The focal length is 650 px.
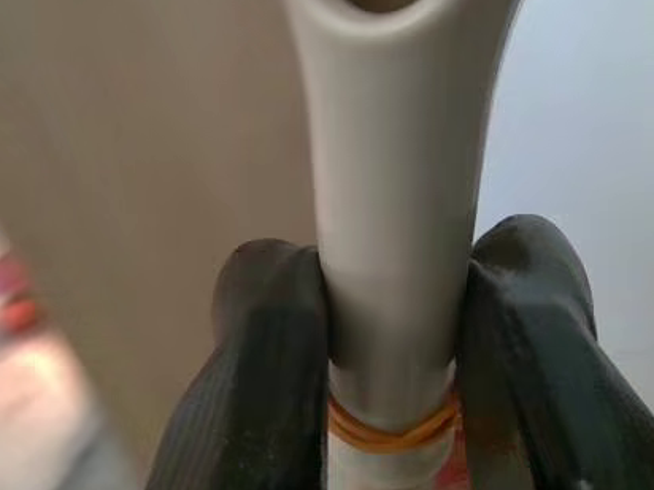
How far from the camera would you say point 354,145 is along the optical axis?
71 millimetres

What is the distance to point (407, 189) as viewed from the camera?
0.073 metres

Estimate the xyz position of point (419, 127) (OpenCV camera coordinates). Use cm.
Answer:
(1.0, -1.2, 6.7)

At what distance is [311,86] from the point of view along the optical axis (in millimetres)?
71

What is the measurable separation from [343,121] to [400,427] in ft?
0.171

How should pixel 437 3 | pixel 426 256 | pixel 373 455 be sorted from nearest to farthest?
pixel 437 3 < pixel 426 256 < pixel 373 455

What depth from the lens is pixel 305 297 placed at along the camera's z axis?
0.072 m

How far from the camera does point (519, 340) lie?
2.57 inches

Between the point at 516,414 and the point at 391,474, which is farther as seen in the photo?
the point at 391,474

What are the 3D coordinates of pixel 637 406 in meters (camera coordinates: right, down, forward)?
(0.030, 0.016, 0.062)

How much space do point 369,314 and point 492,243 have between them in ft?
0.062

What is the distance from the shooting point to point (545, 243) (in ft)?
0.279

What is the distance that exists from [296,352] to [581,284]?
0.126 ft

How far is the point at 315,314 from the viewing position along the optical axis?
7.2cm

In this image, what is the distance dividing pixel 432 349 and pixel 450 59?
1.69 inches

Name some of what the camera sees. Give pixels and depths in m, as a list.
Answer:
- pale broom handle (388,97): 0.065 m

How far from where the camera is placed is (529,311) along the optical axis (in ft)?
0.220

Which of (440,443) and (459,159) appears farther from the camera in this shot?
(440,443)
